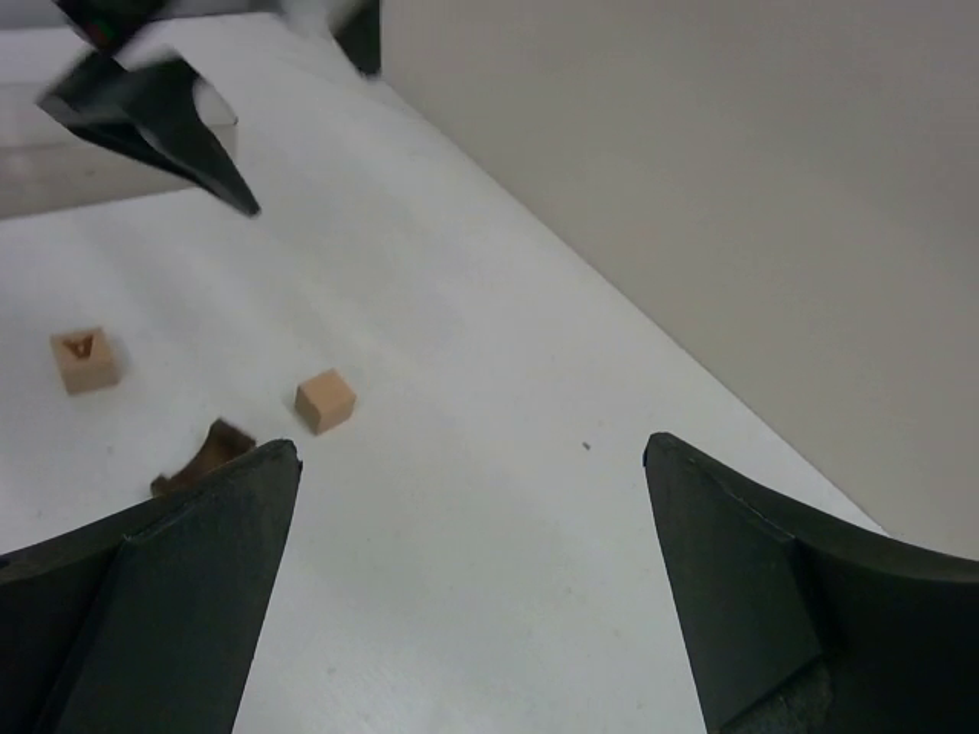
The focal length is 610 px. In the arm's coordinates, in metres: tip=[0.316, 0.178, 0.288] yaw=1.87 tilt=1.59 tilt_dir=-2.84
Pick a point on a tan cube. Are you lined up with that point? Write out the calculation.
Tan cube: at (325, 398)
Spot straight below the gripper: (325, 697)
Error right in the image: about -0.036 m
Error up in the image: about 0.179 m
Image right, in the arm's axes = (cos(yaw), sin(yaw)) = (cos(1.87), sin(1.87)) = (-0.295, 0.956)
Image up, in the arm's axes = (-sin(yaw), cos(yaw)) = (-0.956, -0.295)
Move = error right * image right + error up * image up = -0.036 * (-0.295, 0.956) + 0.179 * (-0.956, -0.295) = (-0.161, -0.087) m
Goal = tip + move = (0.316, 0.178) + (-0.161, -0.087) = (0.155, 0.091) m
Length of the move = sqrt((-0.161)^2 + (-0.087)^2) = 0.183 m
Lined up (within 0.02 m)? 0.183 >= 0.02, so no
